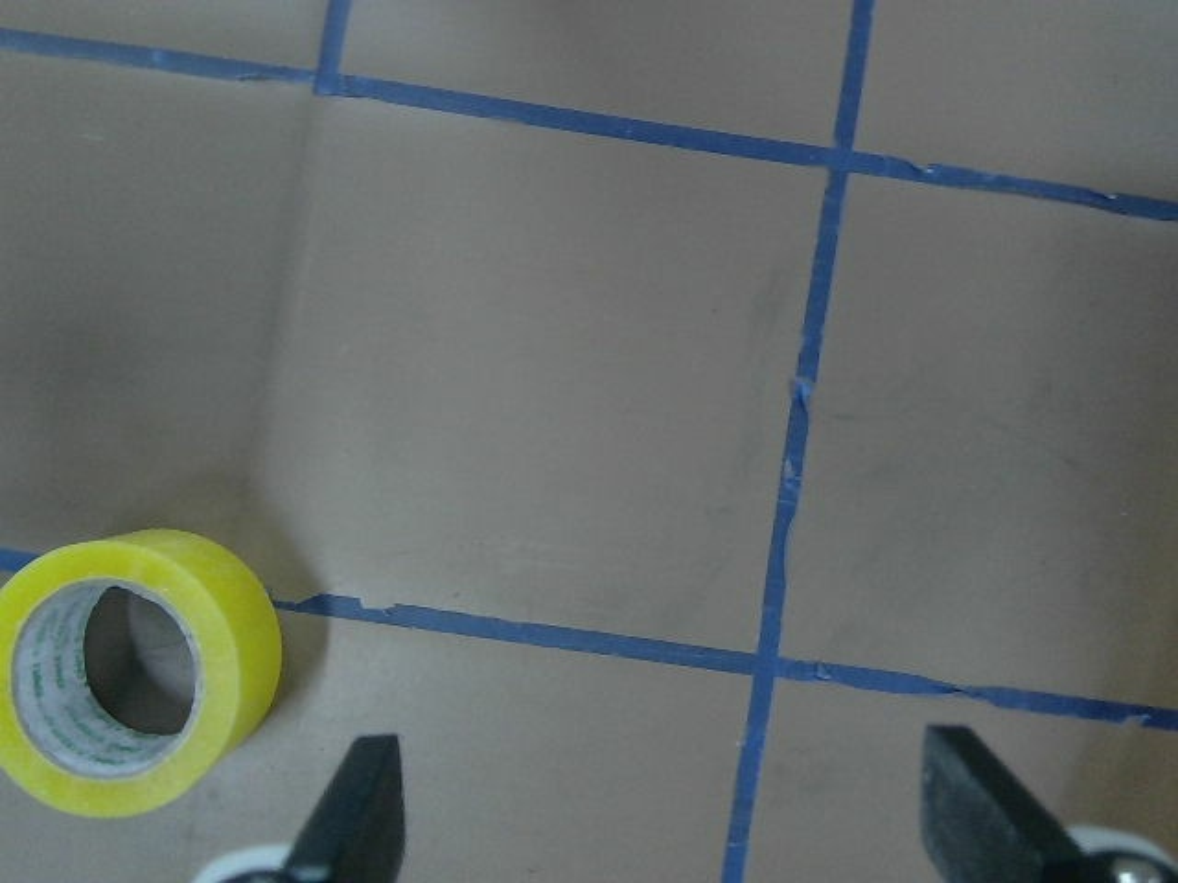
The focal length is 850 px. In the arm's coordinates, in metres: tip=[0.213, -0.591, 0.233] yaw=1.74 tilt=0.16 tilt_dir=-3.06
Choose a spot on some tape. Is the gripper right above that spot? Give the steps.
Tape: at (67, 753)
Spot straight below the gripper: (615, 600)
Error right in the image: about -0.232 m
Error up in the image: about -0.055 m
Image right, in the arm's axes = (cos(yaw), sin(yaw)) = (cos(1.74), sin(1.74)) = (-0.168, 0.986)
Image up, in the arm's axes = (-sin(yaw), cos(yaw)) = (-0.986, -0.168)
Move = error right * image right + error up * image up = -0.232 * (-0.168, 0.986) + (-0.055) * (-0.986, -0.168) = (0.093, -0.220) m
Target = tip + move = (0.213, -0.591) + (0.093, -0.220) = (0.306, -0.811) m
Length of the move = sqrt(0.093^2 + (-0.220)^2) = 0.239 m
Lined up (within 0.02 m)? 0.239 >= 0.02, so no
